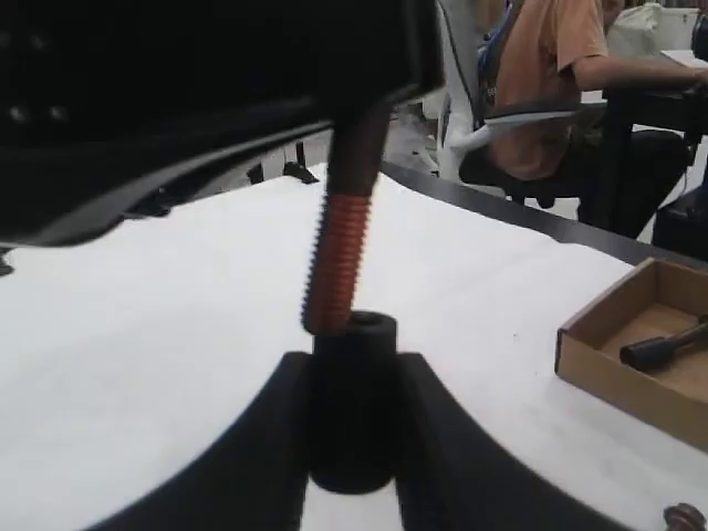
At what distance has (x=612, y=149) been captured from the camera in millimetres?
1356

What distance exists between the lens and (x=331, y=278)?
0.099 m

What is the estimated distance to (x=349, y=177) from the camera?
0.302 feet

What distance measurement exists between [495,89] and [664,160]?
522mm

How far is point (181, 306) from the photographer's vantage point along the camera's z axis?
0.512 m

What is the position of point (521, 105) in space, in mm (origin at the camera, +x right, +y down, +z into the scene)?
(477, -391, 1564)

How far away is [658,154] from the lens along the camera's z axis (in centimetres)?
151.5

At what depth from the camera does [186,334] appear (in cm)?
47.1

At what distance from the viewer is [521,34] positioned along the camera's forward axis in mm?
1541

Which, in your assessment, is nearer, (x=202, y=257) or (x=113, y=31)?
(x=113, y=31)

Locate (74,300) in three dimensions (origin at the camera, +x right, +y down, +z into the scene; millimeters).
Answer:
(-274, 57, 534)

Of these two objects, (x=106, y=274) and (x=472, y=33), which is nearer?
(x=106, y=274)

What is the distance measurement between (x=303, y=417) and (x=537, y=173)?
168.6 cm

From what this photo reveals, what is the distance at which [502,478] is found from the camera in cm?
7.2

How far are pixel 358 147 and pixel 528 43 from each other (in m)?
1.608

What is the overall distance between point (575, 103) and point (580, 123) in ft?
0.355

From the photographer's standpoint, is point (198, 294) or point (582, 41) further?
point (582, 41)

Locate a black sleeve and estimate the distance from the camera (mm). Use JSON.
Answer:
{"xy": [354, 433], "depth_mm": 107}
